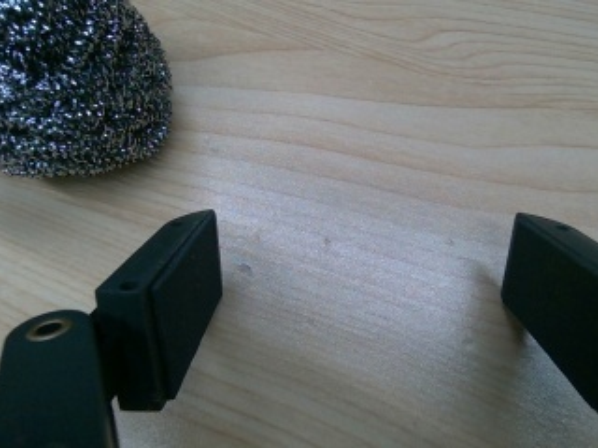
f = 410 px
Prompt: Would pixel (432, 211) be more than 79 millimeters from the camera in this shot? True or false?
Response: true

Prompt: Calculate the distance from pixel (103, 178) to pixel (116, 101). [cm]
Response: I get 3.2 centimeters.

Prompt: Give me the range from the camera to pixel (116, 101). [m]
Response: Roughly 0.105 meters.

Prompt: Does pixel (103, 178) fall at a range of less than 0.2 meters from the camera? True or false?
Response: true

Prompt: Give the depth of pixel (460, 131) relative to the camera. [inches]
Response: 5.1 inches.

